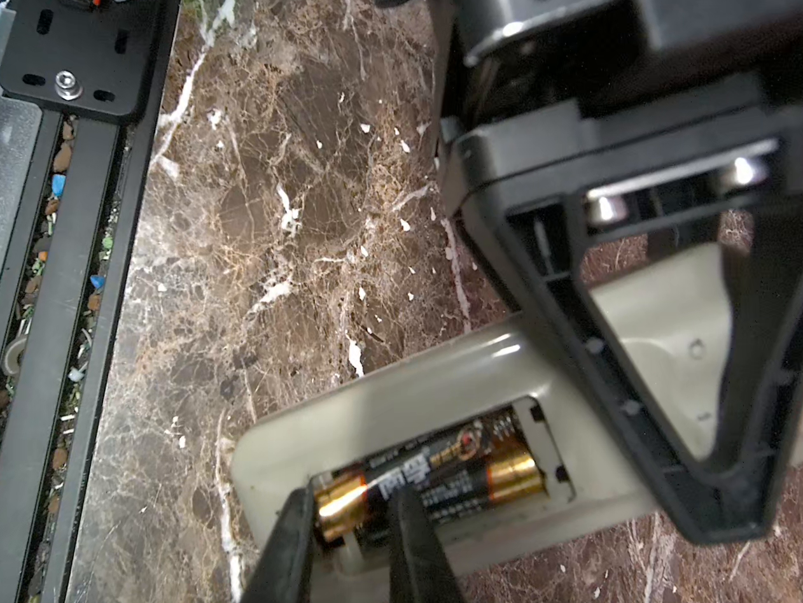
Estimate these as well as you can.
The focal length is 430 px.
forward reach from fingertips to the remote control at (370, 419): 14mm
